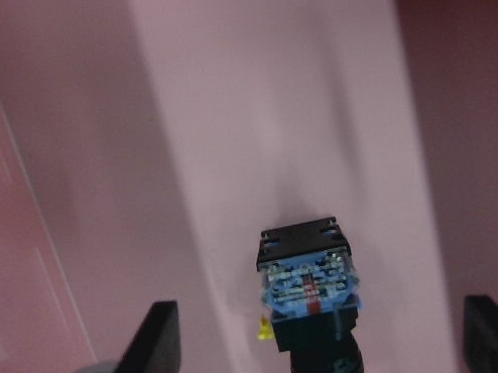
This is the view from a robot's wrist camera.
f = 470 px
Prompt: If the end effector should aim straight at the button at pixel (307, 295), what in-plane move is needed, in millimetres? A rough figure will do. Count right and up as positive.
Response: -3, +1

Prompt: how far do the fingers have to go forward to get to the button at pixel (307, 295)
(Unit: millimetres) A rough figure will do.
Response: 7

